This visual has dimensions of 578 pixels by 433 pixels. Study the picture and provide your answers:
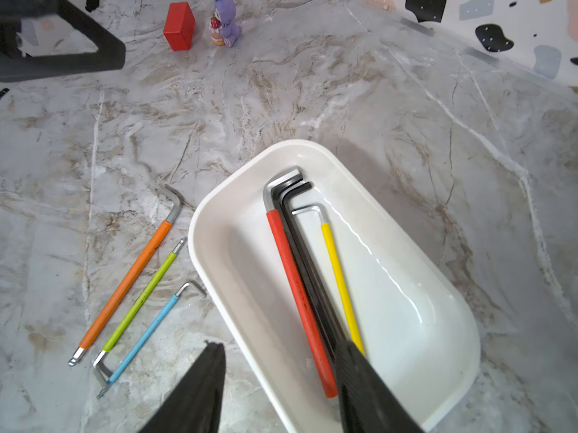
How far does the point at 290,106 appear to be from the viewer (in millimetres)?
334

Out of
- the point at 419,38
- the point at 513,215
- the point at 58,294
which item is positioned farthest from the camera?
the point at 419,38

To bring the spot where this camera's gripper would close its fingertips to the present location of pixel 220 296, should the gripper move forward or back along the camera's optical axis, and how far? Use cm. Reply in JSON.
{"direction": "forward", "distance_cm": 11.8}

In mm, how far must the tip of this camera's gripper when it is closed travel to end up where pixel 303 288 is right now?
162

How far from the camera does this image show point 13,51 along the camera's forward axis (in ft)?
0.449

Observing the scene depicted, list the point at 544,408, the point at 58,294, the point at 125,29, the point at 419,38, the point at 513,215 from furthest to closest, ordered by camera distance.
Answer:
1. the point at 125,29
2. the point at 419,38
3. the point at 58,294
4. the point at 513,215
5. the point at 544,408

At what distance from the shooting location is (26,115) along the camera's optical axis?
0.379m

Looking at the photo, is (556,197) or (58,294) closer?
(556,197)

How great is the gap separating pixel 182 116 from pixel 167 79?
73 mm

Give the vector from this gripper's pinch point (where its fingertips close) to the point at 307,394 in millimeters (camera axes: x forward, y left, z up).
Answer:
(147, -21, -115)

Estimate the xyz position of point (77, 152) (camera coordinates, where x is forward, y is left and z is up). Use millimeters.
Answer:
(349, 313, 89)

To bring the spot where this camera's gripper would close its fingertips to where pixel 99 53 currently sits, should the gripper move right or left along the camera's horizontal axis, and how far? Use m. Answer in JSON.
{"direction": "left", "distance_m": 0.118}

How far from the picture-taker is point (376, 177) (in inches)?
11.62

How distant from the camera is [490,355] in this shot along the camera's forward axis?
23.8cm

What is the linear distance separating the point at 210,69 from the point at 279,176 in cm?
21.9

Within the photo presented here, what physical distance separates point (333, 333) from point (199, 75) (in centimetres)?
37.8

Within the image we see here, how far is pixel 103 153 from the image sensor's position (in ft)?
1.129

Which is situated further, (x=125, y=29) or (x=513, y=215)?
(x=125, y=29)

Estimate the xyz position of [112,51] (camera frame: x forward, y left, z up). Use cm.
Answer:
(15.2, 11.3, 9.9)

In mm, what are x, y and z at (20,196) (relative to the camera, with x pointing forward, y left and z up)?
(338, 389, 26)

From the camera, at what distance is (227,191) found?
0.813 feet

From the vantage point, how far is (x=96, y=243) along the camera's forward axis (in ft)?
1.010

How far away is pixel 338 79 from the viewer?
33.8 centimetres

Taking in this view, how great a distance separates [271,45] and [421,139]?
0.252 m

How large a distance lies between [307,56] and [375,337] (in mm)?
352

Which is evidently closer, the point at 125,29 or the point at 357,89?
the point at 357,89

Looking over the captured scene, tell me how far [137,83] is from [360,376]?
0.463m
